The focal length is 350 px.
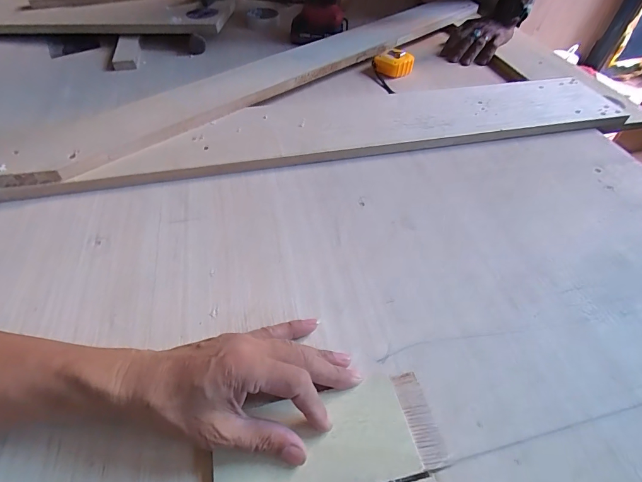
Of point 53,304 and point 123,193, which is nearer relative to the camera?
point 53,304

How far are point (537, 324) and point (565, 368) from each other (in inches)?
1.83

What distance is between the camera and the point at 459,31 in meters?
0.78

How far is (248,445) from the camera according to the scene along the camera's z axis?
0.26 metres

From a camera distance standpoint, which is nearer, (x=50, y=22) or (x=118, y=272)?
(x=118, y=272)

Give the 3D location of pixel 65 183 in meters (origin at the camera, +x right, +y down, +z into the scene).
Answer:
(-0.335, -0.075, 0.462)

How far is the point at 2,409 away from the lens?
0.833 feet

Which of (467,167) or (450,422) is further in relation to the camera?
(467,167)

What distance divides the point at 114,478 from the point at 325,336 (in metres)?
0.20

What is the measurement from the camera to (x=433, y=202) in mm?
476

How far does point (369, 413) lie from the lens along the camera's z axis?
0.30m

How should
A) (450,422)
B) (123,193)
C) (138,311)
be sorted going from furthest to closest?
1. (123,193)
2. (138,311)
3. (450,422)

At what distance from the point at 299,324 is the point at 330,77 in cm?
53.3

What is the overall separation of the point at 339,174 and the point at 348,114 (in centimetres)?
14.5

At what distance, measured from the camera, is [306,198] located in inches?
19.04

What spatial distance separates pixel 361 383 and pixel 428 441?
0.07 metres

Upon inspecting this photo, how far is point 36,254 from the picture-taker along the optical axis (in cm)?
40.8

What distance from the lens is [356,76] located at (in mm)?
714

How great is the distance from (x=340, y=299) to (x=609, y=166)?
47.6 centimetres

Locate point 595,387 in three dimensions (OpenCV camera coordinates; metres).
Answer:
(0.252, 0.134, 0.324)

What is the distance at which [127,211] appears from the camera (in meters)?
0.46

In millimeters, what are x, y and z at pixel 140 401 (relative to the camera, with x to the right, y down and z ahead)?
(-130, 115, 253)

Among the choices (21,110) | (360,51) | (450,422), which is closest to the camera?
(450,422)
